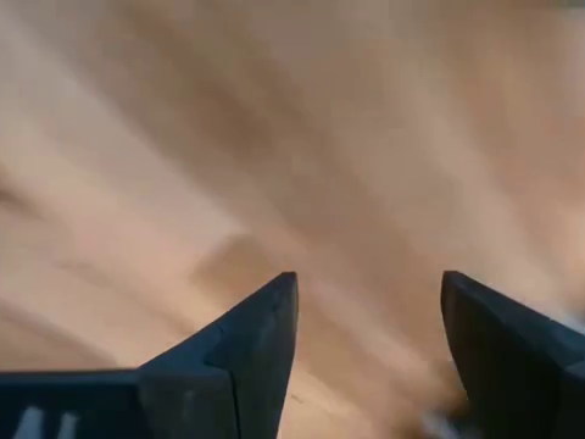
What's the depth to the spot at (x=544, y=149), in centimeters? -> Around 17.3 cm
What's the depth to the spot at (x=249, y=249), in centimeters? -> Around 17.7 cm
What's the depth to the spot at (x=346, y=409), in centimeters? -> Around 23.1 cm
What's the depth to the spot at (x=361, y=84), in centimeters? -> Around 15.1 cm
